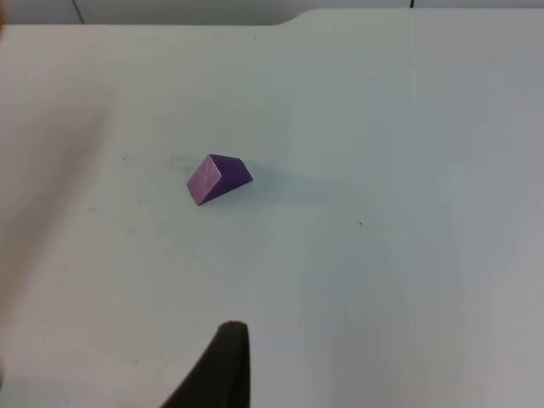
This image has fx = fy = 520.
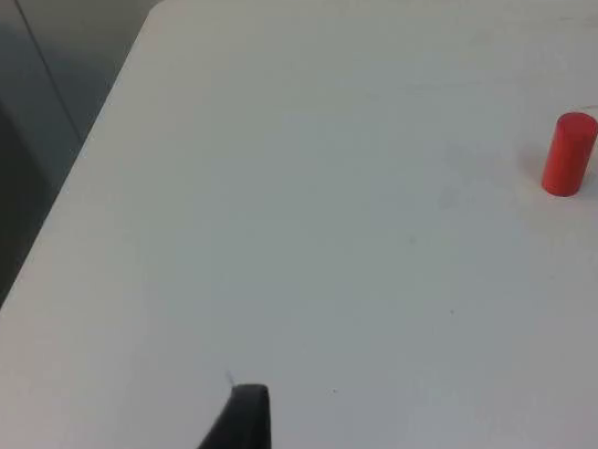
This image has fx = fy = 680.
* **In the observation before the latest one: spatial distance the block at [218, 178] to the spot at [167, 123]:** 113 mm
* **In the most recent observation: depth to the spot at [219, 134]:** 626 mm
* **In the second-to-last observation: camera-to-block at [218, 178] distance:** 468 mm
